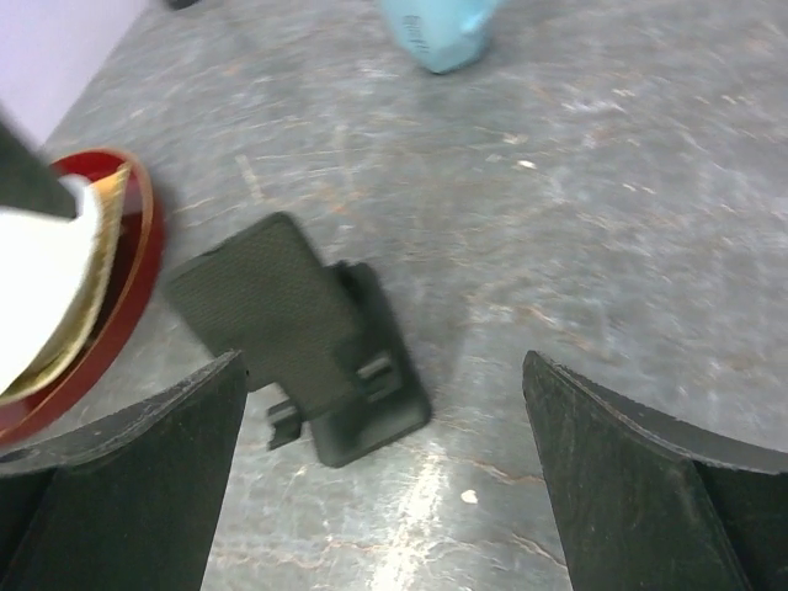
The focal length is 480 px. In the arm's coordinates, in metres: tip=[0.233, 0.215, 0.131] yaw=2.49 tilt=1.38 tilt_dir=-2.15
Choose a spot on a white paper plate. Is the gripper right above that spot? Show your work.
White paper plate: at (44, 249)
Where the gripper would land: (477, 440)
Offset right in the image ≈ -0.342 m
Offset up in the image ≈ 0.179 m
Image right, in the arm's axes = (cos(yaw), sin(yaw)) = (cos(2.49), sin(2.49)) = (-0.795, 0.606)
Image up, in the arm's axes = (-sin(yaw), cos(yaw)) = (-0.606, -0.795)
Move = offset right * image right + offset up * image up = -0.342 * (-0.795, 0.606) + 0.179 * (-0.606, -0.795) = (0.163, -0.350) m
New position = tip + move = (0.233, 0.215) + (0.163, -0.350) = (0.396, -0.135) m
Distance to move = sqrt(0.163^2 + (-0.350)^2) = 0.386 m
Lined up (within 0.02 m)? 0.386 >= 0.02, so no
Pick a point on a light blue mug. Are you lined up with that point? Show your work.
Light blue mug: at (441, 31)
Where the gripper would land: (477, 440)
Offset right in the image ≈ 0.013 m (as if seen from straight overhead; perspective puts the point's pixel left of the landing spot)
Offset up in the image ≈ 0.267 m
Image right, in the arm's axes = (cos(yaw), sin(yaw)) = (cos(2.49), sin(2.49)) = (-0.795, 0.606)
Image up, in the arm's axes = (-sin(yaw), cos(yaw)) = (-0.606, -0.795)
Move = offset right * image right + offset up * image up = 0.013 * (-0.795, 0.606) + 0.267 * (-0.606, -0.795) = (-0.172, -0.204) m
New position = tip + move = (0.233, 0.215) + (-0.172, -0.204) = (0.061, 0.011) m
Distance to move = sqrt((-0.172)^2 + (-0.204)^2) = 0.267 m
Lined up (within 0.02 m)? 0.267 >= 0.02, so no
